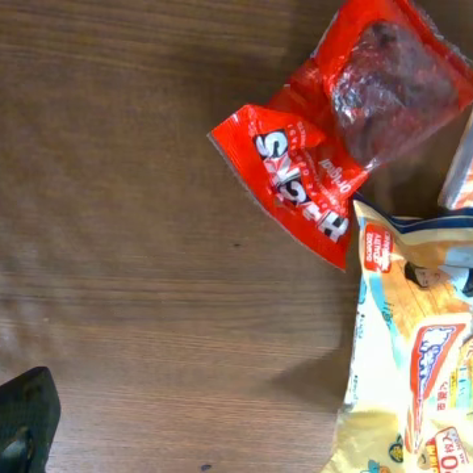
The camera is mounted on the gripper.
To line the yellow snack bag at pixel (446, 263) up with the gripper, the robot's other arm would have to move it in this image to the left.
To come in line with the gripper, the red snack packet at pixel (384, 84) has to travel across the image to the left.
For the red snack packet versus the yellow snack bag at pixel (446, 263) in the camera frame, the vertical direction is up.
